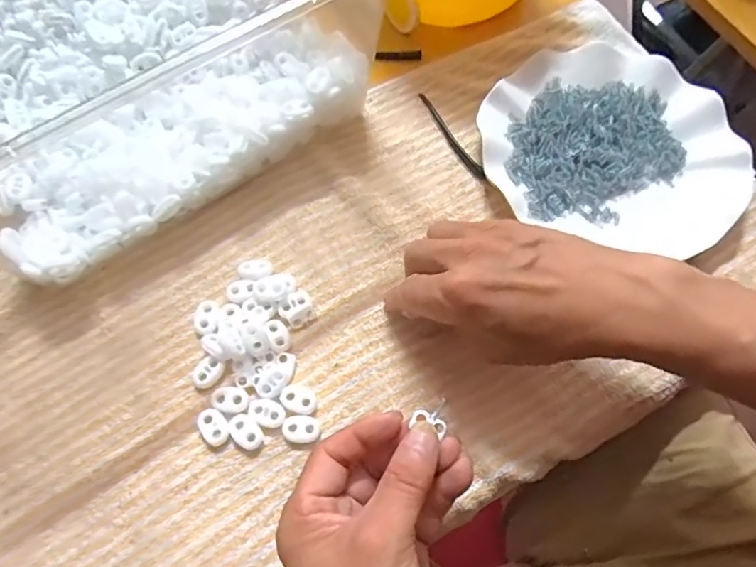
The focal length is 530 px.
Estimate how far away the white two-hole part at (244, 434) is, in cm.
31.5
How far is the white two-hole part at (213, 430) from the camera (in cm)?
31.9
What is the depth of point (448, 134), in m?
0.403
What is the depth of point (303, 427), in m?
0.317
